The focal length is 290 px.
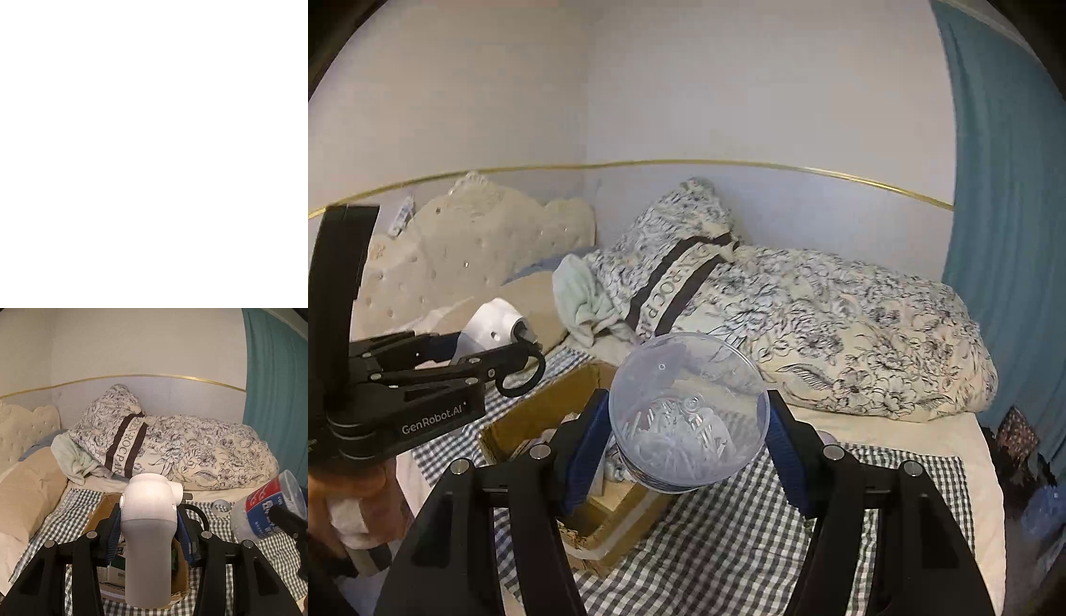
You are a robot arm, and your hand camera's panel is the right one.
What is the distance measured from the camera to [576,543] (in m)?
0.208

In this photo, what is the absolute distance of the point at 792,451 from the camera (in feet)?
0.255

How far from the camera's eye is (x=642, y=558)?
0.994ft

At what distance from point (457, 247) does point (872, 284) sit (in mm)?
1638

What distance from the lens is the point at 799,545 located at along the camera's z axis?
0.317m

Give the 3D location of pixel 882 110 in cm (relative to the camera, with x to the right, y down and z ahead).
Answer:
(83.7, -89.0, 79.9)

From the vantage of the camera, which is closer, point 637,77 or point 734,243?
point 734,243

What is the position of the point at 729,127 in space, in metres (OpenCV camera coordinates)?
(0.208, -0.915, 1.185)

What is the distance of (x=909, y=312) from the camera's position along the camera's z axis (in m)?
0.652

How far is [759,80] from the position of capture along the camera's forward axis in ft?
3.322

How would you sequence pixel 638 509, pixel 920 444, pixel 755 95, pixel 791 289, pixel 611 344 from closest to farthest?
1. pixel 638 509
2. pixel 920 444
3. pixel 791 289
4. pixel 611 344
5. pixel 755 95

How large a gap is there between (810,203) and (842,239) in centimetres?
21.5

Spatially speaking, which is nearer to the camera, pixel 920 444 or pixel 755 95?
pixel 920 444

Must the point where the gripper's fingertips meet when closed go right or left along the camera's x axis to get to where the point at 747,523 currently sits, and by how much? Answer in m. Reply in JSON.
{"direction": "right", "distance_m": 0.094}

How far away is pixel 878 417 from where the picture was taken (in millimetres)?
563

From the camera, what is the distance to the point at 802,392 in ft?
1.957

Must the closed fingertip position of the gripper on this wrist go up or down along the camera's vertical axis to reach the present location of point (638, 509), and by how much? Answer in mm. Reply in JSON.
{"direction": "down", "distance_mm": 183}

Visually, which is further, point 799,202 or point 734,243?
point 799,202

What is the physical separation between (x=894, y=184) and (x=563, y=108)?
188.1cm

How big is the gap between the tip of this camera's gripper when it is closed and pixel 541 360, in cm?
11.3

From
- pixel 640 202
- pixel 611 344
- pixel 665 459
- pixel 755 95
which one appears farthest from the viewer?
pixel 640 202

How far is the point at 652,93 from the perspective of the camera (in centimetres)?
129.5

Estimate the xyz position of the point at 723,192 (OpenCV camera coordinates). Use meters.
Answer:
(0.175, -0.608, 1.319)

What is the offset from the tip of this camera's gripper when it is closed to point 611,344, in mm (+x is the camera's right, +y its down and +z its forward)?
(-232, 41, 734)

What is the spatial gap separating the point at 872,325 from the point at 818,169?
2.543 feet

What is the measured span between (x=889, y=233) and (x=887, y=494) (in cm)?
131.1

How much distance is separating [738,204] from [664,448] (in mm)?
1366
